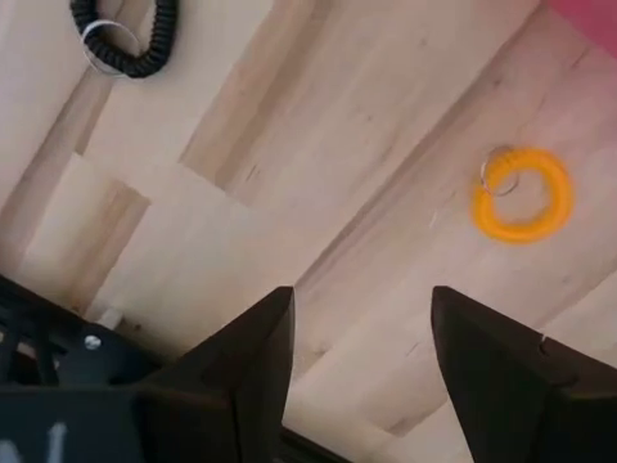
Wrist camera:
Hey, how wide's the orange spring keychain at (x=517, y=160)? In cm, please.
5.0

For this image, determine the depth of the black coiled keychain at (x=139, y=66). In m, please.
0.190

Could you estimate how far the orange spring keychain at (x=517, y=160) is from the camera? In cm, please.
20.7

